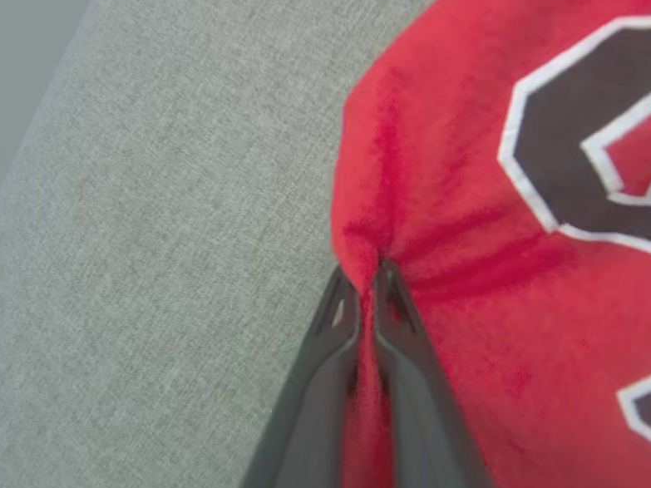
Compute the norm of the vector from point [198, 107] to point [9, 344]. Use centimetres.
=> 14.0 cm
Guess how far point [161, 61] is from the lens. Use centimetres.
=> 16.2 cm
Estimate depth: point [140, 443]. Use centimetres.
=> 15.4 cm
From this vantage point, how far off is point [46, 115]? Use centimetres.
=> 20.0 cm
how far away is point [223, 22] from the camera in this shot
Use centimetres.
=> 15.2 cm
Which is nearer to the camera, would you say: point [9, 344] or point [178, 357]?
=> point [178, 357]
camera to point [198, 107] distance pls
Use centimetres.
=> 15.3 cm
